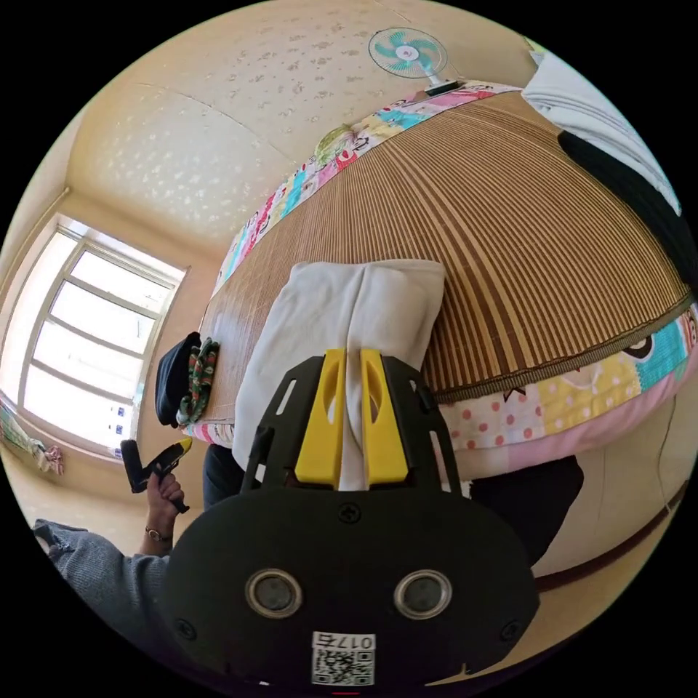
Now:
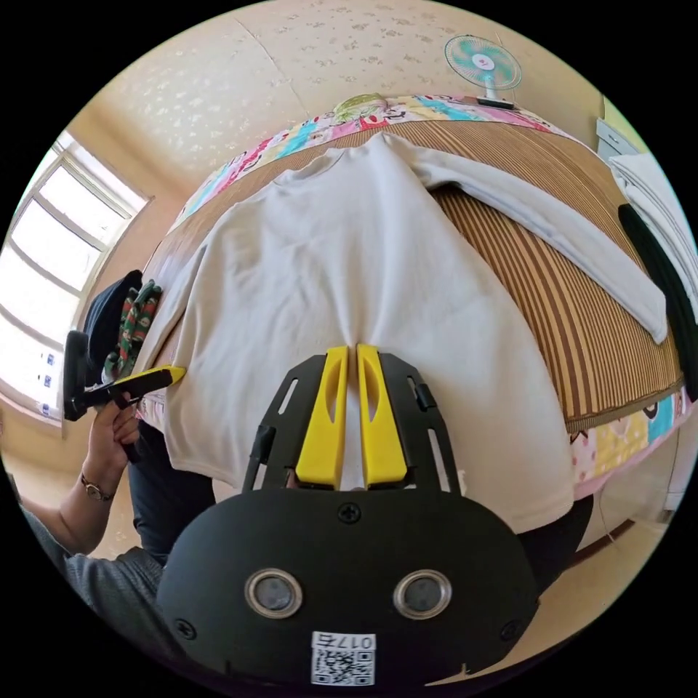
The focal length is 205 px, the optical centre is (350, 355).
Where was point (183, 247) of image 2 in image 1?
[228, 309]
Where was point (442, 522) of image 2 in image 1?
on the gripper
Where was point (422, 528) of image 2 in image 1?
on the gripper
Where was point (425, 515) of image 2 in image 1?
on the gripper
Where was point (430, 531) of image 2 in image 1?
on the gripper
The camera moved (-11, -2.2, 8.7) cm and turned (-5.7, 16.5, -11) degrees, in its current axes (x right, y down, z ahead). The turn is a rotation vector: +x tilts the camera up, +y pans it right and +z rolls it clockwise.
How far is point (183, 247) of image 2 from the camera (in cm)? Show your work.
In image 1: (228, 309)
Lens distortion: too large to triangulate
Estimated depth ≈ 49.8 cm
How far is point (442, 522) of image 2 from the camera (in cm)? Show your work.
In image 1: it moves with the camera, so can't triangulate
Estimated depth ≈ 4.0 cm
